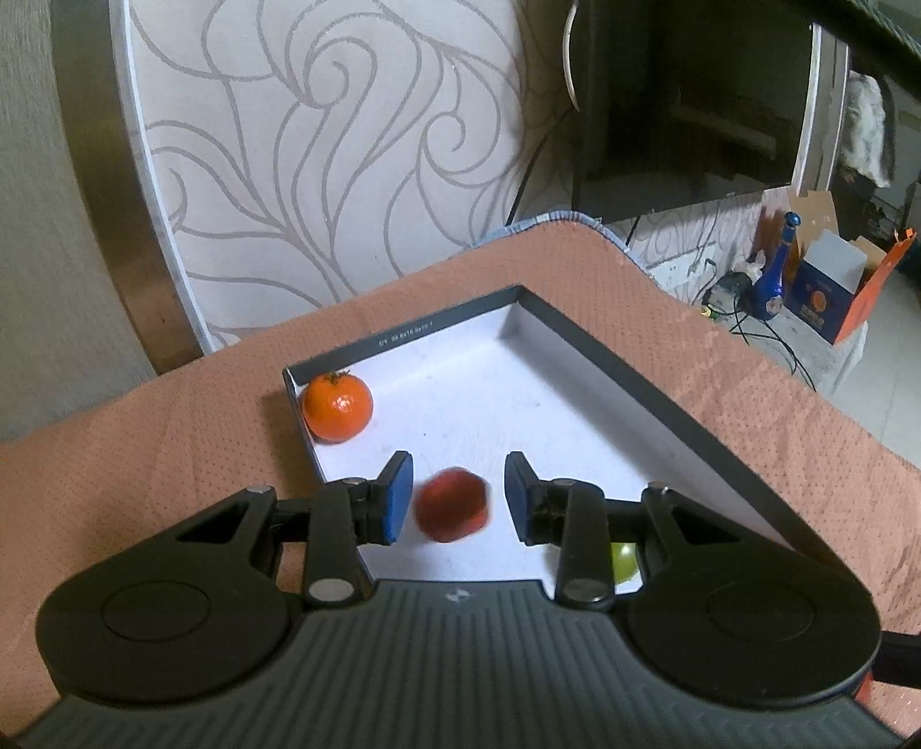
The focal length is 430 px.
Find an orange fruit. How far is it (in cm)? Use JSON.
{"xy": [337, 407], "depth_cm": 23.2}
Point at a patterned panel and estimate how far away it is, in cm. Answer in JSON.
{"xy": [322, 173], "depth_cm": 39.3}
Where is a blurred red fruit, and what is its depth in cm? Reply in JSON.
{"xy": [452, 505], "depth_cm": 15.3}
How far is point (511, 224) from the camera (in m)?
0.506
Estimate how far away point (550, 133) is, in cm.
49.1
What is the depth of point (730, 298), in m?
0.985
